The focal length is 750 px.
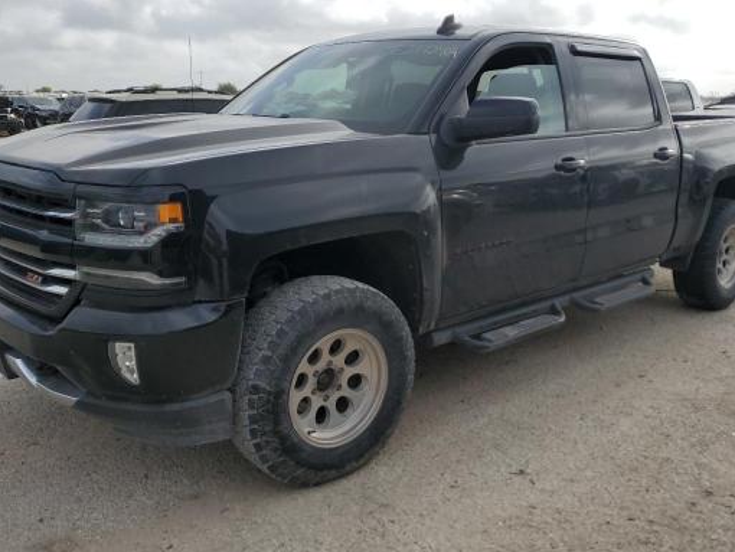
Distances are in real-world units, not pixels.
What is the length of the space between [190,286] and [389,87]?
1.59m

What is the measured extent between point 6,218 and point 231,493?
145 cm

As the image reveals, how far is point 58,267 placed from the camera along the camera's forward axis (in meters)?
2.82

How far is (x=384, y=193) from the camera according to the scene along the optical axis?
3104mm

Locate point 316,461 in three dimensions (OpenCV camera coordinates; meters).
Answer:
(-0.21, 0.75, 3.07)

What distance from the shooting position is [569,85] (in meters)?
4.17

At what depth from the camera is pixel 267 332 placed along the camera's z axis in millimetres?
2834

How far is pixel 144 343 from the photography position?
2602mm

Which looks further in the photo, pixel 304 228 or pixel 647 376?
pixel 647 376

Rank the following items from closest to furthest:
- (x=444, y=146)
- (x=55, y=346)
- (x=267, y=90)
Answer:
1. (x=55, y=346)
2. (x=444, y=146)
3. (x=267, y=90)

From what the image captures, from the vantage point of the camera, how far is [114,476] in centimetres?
328

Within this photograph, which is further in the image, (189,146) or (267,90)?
(267,90)

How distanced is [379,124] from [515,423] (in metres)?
1.62

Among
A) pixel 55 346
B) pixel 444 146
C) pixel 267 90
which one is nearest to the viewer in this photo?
pixel 55 346

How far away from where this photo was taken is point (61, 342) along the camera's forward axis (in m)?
2.74

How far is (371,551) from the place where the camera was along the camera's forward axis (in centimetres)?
274

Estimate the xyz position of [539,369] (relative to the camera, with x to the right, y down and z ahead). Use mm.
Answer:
(1022, 554, 4481)

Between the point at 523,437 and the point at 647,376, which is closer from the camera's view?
the point at 523,437

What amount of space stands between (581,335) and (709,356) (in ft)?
2.64

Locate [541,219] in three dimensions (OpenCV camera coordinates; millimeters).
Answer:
(884, -287, 3821)

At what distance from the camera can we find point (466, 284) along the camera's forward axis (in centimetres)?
357

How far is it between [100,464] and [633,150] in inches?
132

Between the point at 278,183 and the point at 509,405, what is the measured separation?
1.89 meters
